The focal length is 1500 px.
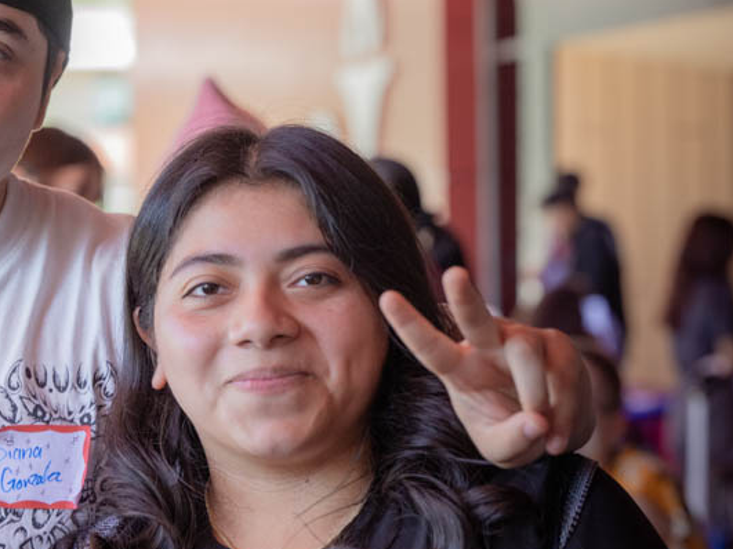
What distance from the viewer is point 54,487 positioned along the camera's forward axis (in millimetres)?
1439

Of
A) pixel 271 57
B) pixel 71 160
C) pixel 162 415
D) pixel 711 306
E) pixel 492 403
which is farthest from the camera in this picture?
pixel 271 57

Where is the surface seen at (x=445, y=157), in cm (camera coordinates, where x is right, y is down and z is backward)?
(49, -73, -935)

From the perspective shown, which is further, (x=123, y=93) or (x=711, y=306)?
(x=123, y=93)

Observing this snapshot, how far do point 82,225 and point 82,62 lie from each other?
1495cm

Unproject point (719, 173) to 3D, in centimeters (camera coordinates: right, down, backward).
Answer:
(310, -89, -1327)

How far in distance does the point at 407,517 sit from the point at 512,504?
97mm

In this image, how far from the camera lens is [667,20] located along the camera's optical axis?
9148mm

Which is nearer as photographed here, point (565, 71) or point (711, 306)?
point (711, 306)

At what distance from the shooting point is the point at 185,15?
15.8 meters

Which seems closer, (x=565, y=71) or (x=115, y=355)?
(x=115, y=355)

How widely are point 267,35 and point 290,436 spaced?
49.6 ft

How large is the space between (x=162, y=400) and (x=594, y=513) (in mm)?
435

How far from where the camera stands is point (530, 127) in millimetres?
9621

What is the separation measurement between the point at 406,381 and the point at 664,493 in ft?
5.72

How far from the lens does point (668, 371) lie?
12850 millimetres

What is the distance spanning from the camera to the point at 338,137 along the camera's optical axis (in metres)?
1.36

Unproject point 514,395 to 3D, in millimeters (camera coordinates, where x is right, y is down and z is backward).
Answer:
(118, 97, -1209)

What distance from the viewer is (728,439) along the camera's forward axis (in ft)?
18.8

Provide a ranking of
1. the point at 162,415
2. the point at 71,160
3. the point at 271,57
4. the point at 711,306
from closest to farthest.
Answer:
the point at 162,415
the point at 71,160
the point at 711,306
the point at 271,57

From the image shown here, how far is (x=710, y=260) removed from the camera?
6146 mm

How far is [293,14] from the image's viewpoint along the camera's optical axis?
1601cm

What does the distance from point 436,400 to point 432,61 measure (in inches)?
375
